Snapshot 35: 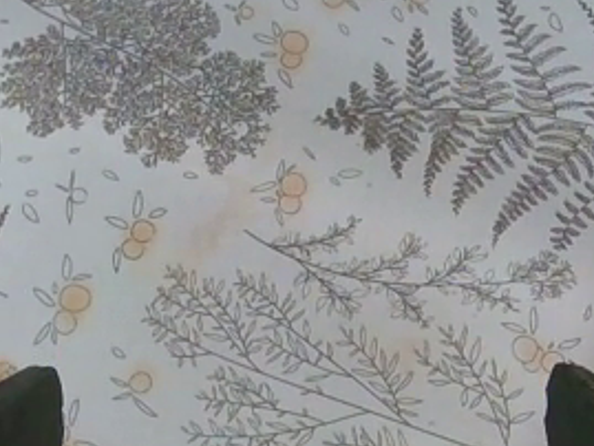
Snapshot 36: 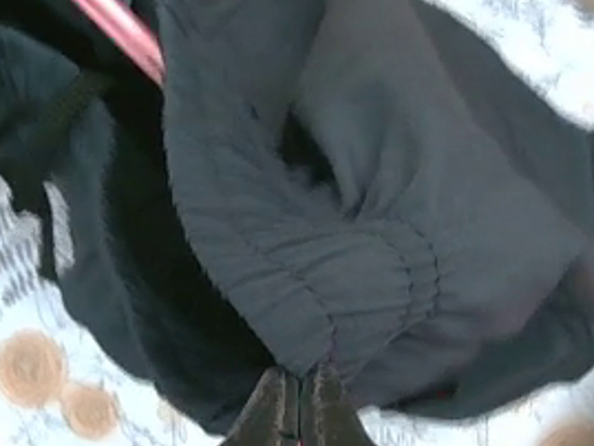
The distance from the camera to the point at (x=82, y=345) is 46.0 centimeters.
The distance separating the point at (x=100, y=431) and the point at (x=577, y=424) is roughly 24.8 centimeters.
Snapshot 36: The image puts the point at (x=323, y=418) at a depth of 11.3 centimeters.
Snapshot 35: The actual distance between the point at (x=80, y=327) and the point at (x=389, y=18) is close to 17.0 centimeters.
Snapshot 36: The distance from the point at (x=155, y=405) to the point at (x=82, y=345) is 5.1 centimeters.
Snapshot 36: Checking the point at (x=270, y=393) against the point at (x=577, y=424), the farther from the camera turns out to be the point at (x=577, y=424).
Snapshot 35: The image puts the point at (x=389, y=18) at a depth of 34.6 centimeters.
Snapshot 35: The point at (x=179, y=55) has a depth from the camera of 35.6 centimeters.
